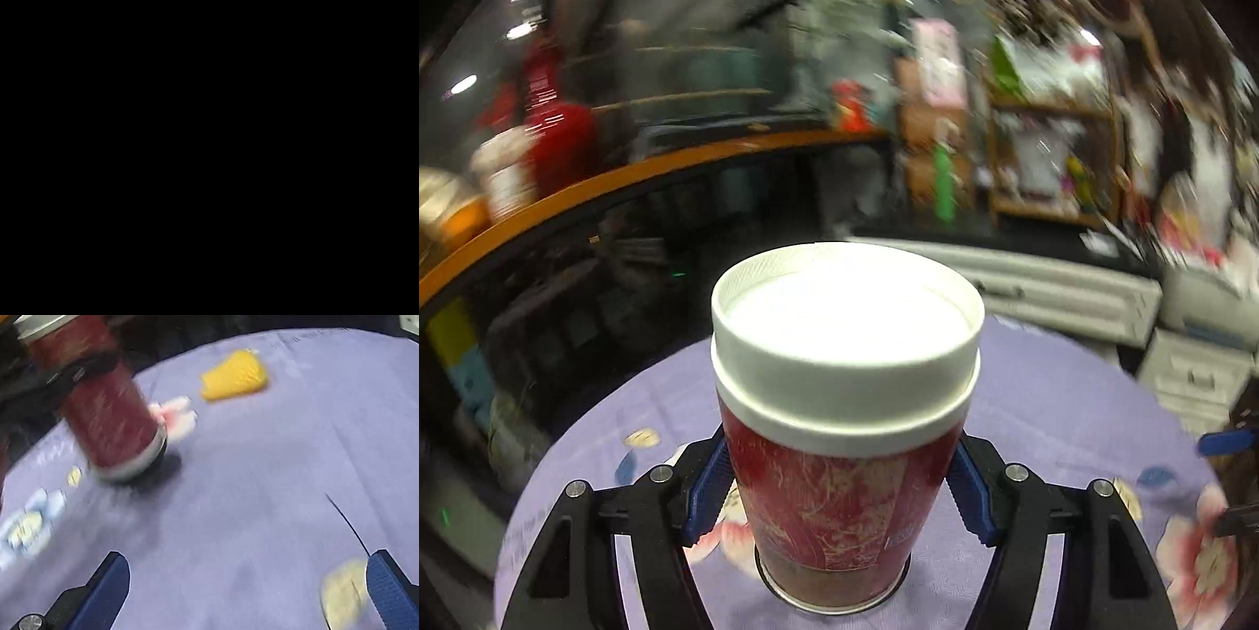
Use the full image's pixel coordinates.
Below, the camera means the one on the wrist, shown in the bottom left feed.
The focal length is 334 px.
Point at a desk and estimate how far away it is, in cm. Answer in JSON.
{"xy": [355, 450], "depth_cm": 27.9}
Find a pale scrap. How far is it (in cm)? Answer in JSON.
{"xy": [342, 599], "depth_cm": 18.8}
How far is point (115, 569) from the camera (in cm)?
10.4
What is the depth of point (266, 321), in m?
1.674
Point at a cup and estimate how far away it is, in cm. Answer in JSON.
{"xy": [100, 395], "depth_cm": 23.6}
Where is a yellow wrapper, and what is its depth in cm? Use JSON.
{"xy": [239, 376], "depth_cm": 42.2}
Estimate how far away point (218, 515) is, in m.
0.280
